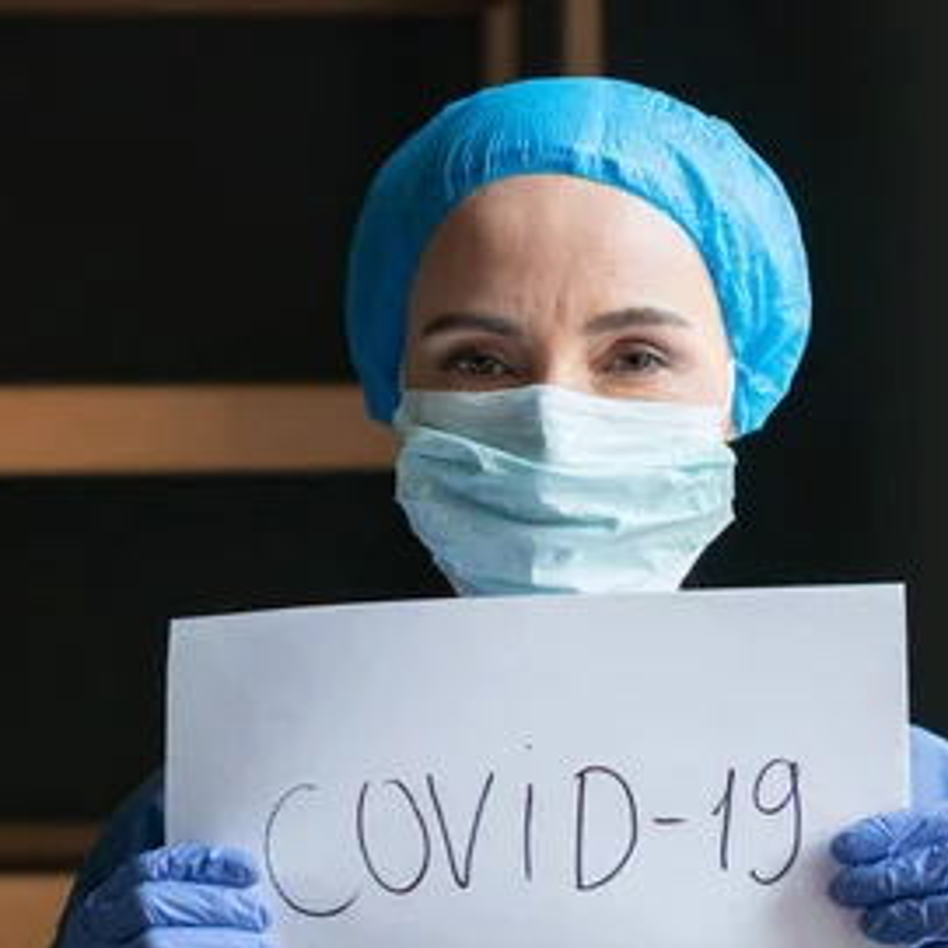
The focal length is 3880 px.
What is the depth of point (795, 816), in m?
1.54
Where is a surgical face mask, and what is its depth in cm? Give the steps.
Position in the image: (561, 487)
Edges: (397, 477), (729, 498)
Size in the image = sqrt((729 - 397)^2 + (498 - 477)^2) = 333 px
Real size ≈ 14.2 cm
Distance = focal length * real size / size in the image = 3880 * 14.2 / 333 = 165.5 cm
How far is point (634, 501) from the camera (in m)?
1.65
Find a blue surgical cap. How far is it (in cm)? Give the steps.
Position in the image: (613, 159)
Edges: (369, 197), (802, 239)
Size in the image = sqrt((802 - 369)^2 + (239 - 197)^2) = 435 px
Real size ≈ 18.9 cm
Distance = focal length * real size / size in the image = 3880 * 18.9 / 435 = 168.6 cm
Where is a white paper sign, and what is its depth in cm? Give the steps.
Position in the image: (547, 855)
Edges: (176, 841), (904, 799)
Size in the image = sqrt((904 - 176)^2 + (841 - 799)^2) = 729 px
Real size ≈ 29.3 cm
Distance = focal length * real size / size in the image = 3880 * 29.3 / 729 = 155.9 cm
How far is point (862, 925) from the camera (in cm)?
153.0
